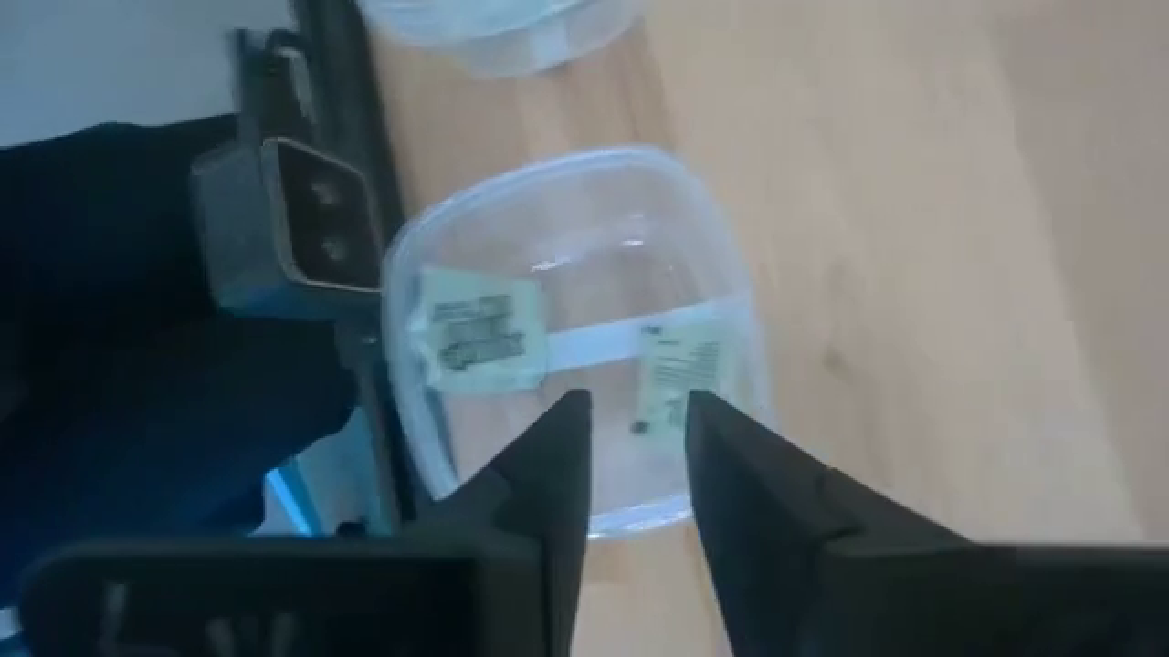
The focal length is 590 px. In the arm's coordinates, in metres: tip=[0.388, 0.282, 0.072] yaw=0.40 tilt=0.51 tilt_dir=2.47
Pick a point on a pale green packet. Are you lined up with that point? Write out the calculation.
Pale green packet: at (477, 327)
Where the gripper would land: (680, 408)
Offset right in the picture ≈ -0.048 m
Offset up in the picture ≈ 0.022 m
Picture right, in the arm's axes = (cos(yaw), sin(yaw)) = (cos(0.40), sin(0.40)) = (0.921, 0.389)
Picture up, in the arm's axes = (-sin(yaw), cos(yaw)) = (-0.389, 0.921)
Move = offset right * picture right + offset up * picture up = -0.048 * (0.921, 0.389) + 0.022 * (-0.389, 0.921) = (-0.053, 0.002) m
New position = tip + move = (0.388, 0.282) + (-0.053, 0.002) = (0.335, 0.284) m
Distance to move = sqrt((-0.053)^2 + 0.002^2) = 0.053 m
Lined up (within 0.02 m)? 0.053 >= 0.02, so no
